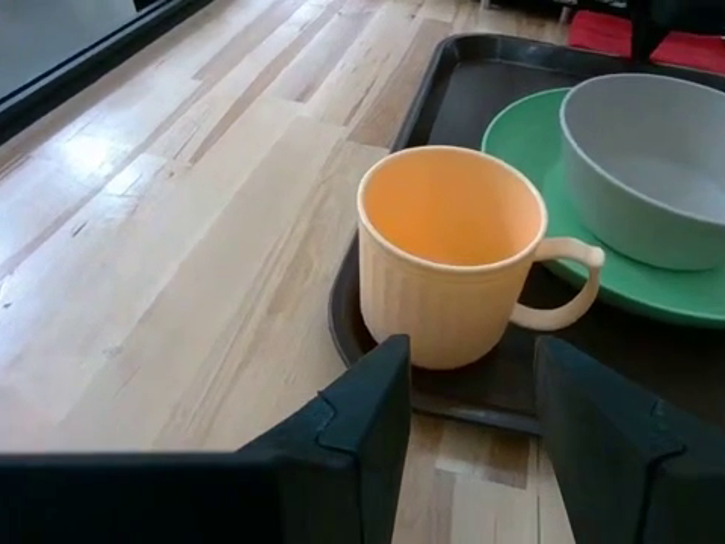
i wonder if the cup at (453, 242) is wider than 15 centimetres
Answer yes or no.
No.
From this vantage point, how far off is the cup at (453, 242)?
28.0 centimetres.
